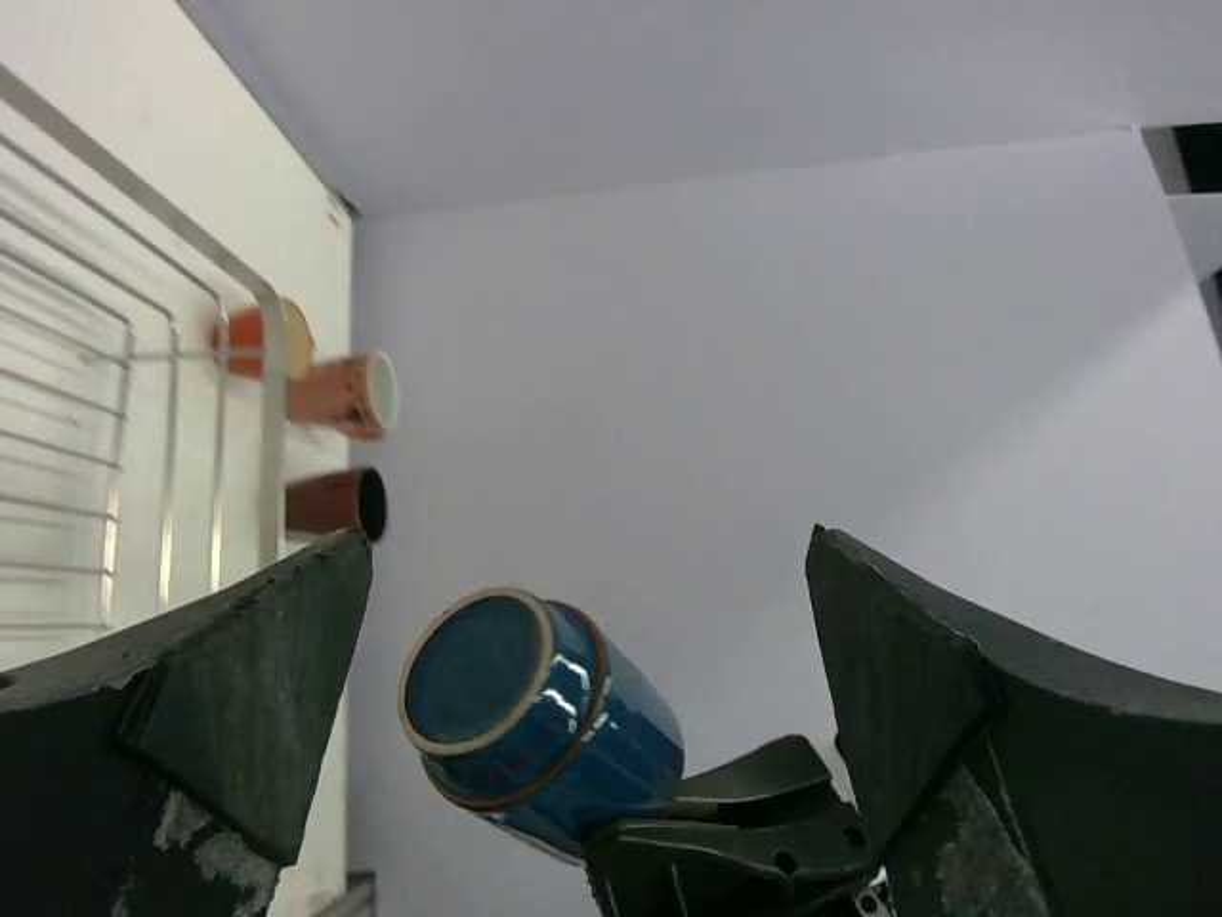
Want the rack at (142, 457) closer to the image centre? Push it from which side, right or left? left
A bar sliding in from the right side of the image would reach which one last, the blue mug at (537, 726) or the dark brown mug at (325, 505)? the dark brown mug
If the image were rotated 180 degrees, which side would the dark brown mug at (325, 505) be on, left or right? right
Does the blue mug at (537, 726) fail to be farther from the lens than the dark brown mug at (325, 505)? yes
